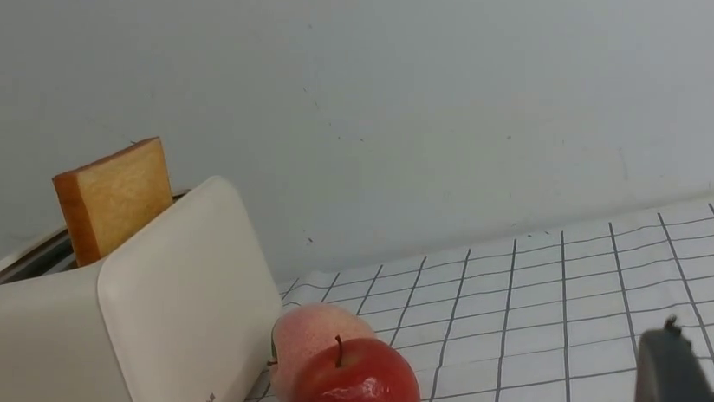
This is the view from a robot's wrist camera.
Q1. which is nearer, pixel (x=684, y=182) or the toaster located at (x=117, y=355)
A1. The toaster located at (x=117, y=355) is closer.

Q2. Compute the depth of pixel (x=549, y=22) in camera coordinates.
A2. Maybe 71.3 centimetres.

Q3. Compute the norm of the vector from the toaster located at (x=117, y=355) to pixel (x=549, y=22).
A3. Roughly 47.2 centimetres.

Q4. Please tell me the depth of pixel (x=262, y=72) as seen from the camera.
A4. I'd say 79.4 centimetres.

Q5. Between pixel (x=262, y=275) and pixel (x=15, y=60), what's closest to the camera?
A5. The nearer one is pixel (x=262, y=275).

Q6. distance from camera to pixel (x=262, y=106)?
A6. I'd say 80.8 centimetres.

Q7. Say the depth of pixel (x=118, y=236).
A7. Maybe 52.6 centimetres.

